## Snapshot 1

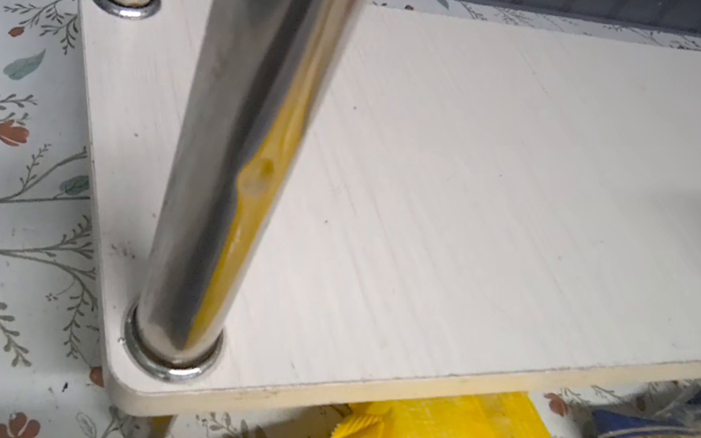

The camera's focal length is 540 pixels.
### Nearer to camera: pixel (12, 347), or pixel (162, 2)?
pixel (12, 347)

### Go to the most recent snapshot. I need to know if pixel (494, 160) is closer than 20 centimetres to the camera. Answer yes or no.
no

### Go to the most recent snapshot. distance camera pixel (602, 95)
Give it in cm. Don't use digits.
thirty-five centimetres

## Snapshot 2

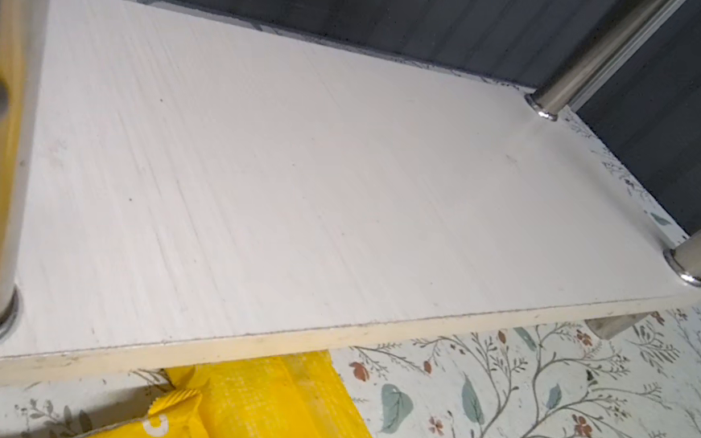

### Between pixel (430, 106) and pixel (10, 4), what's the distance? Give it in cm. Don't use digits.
thirty-four centimetres

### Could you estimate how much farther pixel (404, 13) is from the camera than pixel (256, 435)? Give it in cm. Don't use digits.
forty-seven centimetres

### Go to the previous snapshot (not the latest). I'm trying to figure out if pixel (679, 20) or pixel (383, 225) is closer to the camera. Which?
pixel (383, 225)

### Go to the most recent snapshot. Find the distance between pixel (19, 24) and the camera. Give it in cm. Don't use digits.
eight centimetres

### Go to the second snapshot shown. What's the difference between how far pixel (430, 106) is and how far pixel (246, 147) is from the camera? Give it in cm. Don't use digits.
fifteen centimetres

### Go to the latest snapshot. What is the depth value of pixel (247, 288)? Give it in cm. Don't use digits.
twenty centimetres

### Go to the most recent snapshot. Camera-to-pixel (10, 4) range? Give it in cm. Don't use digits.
eight centimetres

